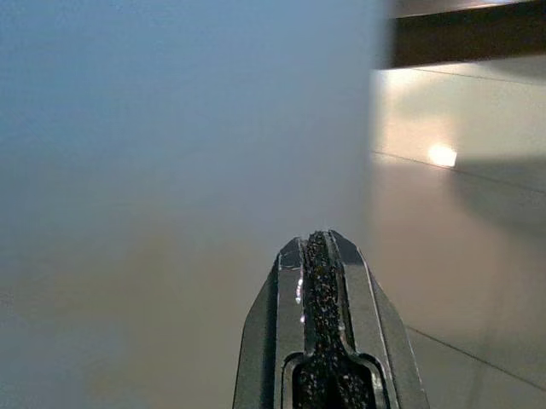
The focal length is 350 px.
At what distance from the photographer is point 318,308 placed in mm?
73

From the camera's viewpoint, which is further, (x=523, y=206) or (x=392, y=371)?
(x=523, y=206)

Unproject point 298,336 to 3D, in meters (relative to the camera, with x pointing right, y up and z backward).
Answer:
(0.004, -0.026, -0.067)

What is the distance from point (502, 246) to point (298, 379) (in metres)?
0.916

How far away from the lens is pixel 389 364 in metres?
0.063

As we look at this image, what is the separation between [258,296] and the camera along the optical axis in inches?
3.17

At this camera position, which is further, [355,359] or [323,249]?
[323,249]

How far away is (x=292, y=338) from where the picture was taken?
6.7 cm

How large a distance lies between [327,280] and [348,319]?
0.011 metres

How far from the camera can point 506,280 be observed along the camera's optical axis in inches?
30.97

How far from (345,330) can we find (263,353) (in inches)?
0.65

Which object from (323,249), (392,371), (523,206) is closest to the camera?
(392,371)

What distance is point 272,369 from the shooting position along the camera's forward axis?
0.206 feet

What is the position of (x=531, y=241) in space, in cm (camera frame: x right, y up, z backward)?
(58.6, -8.7, -80.8)

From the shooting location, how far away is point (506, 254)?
807 millimetres

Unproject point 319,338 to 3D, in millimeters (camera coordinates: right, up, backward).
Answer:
(8, -26, -68)

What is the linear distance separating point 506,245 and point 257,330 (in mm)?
918

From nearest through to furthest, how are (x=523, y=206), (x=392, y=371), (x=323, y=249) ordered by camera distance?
(x=392, y=371), (x=323, y=249), (x=523, y=206)

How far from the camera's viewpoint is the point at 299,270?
8.4 cm

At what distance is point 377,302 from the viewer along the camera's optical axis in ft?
0.236

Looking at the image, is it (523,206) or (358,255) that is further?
(523,206)

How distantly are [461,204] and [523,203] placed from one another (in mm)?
138
